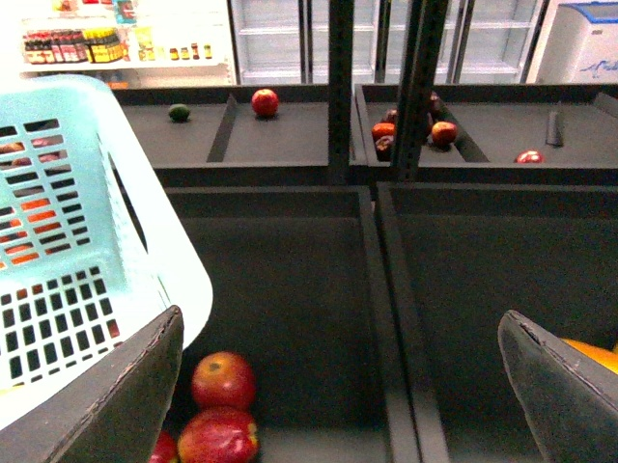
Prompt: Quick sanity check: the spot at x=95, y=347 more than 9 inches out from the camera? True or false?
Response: true

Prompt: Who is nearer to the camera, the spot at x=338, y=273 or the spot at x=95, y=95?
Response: the spot at x=95, y=95

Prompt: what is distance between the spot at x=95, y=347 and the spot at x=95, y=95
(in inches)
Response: about 8.9 inches

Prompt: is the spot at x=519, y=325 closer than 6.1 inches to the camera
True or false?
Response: true

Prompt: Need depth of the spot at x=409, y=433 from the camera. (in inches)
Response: about 15.6 inches

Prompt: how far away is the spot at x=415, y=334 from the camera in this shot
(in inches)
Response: about 19.9 inches

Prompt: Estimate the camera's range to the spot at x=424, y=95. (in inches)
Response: about 29.0 inches

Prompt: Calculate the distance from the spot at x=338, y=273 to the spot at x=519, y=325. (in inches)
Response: about 23.2 inches

